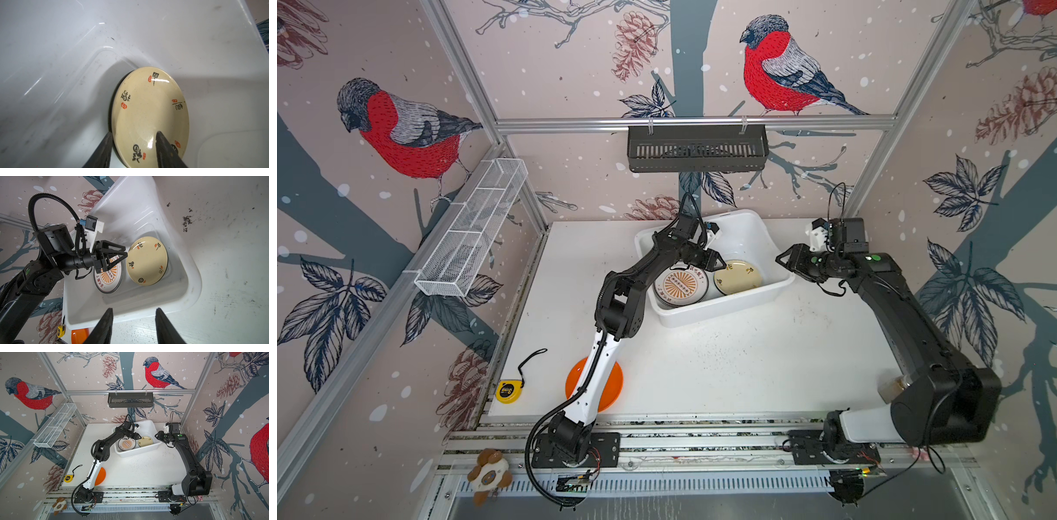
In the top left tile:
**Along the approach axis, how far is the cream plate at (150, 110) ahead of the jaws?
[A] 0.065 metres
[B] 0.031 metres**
A

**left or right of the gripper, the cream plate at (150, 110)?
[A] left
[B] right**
B

